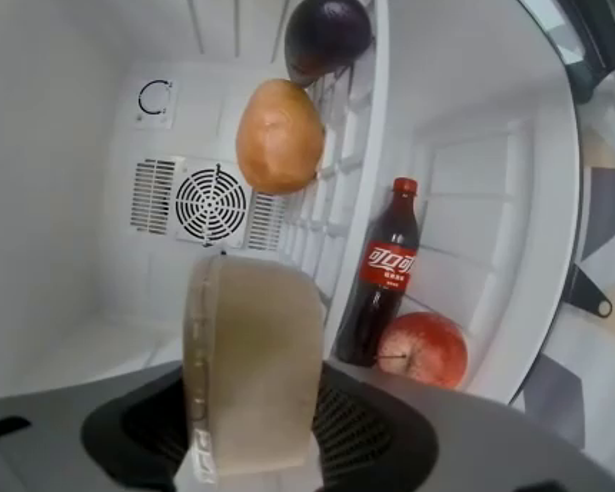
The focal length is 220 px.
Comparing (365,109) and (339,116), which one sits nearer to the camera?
(365,109)

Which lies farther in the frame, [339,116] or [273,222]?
[273,222]

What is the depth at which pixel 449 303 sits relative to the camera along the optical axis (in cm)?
20.4

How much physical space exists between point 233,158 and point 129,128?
0.446ft

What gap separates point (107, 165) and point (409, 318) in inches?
14.69

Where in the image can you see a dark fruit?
[328,30]

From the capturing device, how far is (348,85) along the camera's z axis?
4.36 inches

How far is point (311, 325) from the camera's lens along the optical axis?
0.255 ft

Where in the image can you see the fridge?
[29,182]

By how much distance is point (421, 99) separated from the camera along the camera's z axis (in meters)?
0.24

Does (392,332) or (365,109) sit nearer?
(365,109)

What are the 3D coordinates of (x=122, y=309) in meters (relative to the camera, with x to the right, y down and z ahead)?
(-0.236, 0.083, 0.207)

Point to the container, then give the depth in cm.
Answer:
(259,353), 6.5 cm

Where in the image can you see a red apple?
[424, 351]

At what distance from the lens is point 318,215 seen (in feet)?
0.48

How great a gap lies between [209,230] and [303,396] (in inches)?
7.94

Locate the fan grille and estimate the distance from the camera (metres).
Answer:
[210,199], 0.217 metres

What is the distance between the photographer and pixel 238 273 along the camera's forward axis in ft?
0.24

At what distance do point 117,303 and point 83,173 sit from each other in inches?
6.66

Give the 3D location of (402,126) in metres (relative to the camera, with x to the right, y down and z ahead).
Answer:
(0.131, -0.156, 0.269)

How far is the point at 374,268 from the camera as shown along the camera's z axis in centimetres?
24.4

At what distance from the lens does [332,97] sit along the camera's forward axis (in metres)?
0.13

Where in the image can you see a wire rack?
[359,168]
